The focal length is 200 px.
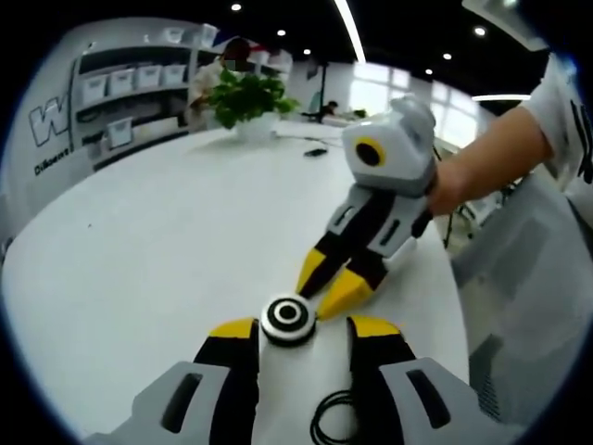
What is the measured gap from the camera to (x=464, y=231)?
1.83m

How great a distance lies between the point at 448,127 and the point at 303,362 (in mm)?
5418

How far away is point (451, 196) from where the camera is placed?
169 mm

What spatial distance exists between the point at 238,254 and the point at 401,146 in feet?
0.64

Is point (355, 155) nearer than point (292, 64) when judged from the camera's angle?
Yes

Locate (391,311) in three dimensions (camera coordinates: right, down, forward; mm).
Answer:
(87, 81, 164)

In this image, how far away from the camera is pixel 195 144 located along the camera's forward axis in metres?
0.73

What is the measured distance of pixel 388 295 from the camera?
181mm

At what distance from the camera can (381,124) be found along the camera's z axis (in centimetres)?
12.8

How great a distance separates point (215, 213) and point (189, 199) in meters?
0.08

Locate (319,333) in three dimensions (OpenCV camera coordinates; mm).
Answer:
(14, 86, 145)

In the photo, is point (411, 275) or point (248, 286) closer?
point (248, 286)

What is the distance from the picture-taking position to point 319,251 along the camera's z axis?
0.18 meters

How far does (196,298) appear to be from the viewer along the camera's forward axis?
157 mm

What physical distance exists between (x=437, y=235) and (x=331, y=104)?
440.3cm

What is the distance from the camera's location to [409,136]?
12.7cm

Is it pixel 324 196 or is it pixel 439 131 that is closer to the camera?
pixel 324 196
